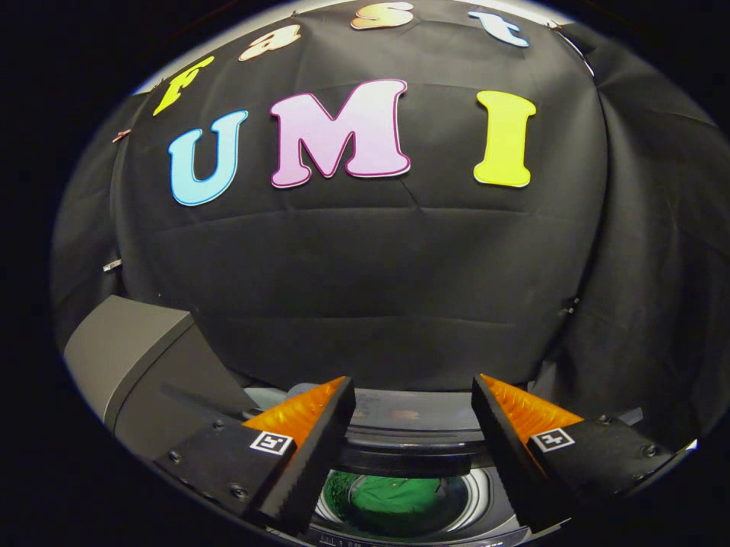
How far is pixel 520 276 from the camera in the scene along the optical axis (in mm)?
584

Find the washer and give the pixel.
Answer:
(408,456)

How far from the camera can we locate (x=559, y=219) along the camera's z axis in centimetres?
48.8

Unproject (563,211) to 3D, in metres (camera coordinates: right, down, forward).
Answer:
(0.519, -0.203, 0.475)

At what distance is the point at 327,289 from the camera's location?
0.686 m

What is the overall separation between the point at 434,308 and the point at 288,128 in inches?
27.51

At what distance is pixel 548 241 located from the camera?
52.4 centimetres

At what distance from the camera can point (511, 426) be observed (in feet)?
0.226

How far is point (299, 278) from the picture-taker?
2.242 feet

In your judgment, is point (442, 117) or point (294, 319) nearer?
point (442, 117)

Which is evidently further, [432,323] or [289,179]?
[432,323]

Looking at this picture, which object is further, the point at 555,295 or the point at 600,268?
the point at 555,295

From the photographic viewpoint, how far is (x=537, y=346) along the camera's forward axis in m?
0.702

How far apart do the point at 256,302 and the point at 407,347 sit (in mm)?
521

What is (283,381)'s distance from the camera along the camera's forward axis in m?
0.932

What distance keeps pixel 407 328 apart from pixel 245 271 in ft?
1.765

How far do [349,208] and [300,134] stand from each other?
0.267 metres

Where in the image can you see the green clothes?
[397, 497]

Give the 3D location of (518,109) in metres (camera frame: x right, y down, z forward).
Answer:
(0.342, -0.480, 0.373)
